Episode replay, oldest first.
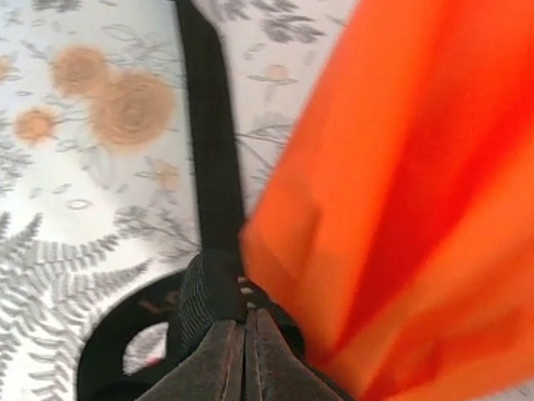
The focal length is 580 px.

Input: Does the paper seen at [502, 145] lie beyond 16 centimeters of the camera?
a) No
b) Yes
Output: b) Yes
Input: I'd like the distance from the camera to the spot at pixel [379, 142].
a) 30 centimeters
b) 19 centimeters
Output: b) 19 centimeters
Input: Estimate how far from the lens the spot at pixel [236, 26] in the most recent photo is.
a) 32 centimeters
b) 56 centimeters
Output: a) 32 centimeters
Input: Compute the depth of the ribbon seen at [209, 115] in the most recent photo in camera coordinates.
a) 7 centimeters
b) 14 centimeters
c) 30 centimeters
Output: c) 30 centimeters
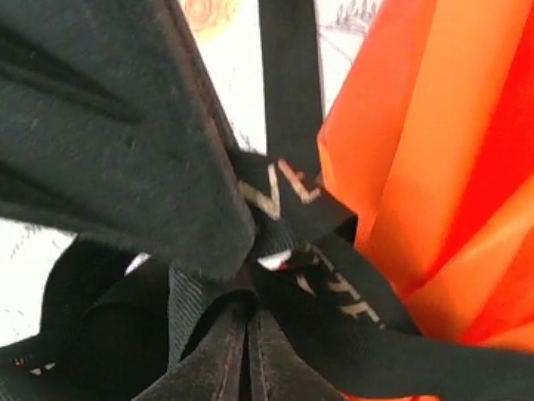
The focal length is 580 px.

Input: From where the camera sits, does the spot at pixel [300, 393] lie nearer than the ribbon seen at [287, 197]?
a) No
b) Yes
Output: b) Yes
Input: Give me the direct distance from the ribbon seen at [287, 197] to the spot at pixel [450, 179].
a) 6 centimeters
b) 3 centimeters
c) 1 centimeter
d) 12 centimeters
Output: a) 6 centimeters
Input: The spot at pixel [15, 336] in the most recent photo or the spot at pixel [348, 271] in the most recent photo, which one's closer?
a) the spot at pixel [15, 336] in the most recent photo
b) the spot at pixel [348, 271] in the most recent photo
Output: b) the spot at pixel [348, 271] in the most recent photo
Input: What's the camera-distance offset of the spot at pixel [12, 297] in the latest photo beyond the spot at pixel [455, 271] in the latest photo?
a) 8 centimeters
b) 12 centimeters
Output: b) 12 centimeters
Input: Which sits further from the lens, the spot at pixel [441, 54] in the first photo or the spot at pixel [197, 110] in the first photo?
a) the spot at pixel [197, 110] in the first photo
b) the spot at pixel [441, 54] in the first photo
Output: a) the spot at pixel [197, 110] in the first photo
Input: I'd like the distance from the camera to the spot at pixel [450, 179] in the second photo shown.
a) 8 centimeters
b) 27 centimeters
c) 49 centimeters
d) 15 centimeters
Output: d) 15 centimeters
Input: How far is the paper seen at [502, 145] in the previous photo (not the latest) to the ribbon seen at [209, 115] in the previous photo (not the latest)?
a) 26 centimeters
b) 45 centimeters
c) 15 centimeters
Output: c) 15 centimeters
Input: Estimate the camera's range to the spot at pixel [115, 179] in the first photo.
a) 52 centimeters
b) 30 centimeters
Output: b) 30 centimeters
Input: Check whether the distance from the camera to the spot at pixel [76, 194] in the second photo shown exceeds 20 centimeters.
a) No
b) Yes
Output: a) No
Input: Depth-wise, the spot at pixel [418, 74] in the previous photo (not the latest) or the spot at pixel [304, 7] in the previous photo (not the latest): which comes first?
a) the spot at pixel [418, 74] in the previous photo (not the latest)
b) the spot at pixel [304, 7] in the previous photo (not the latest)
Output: a) the spot at pixel [418, 74] in the previous photo (not the latest)
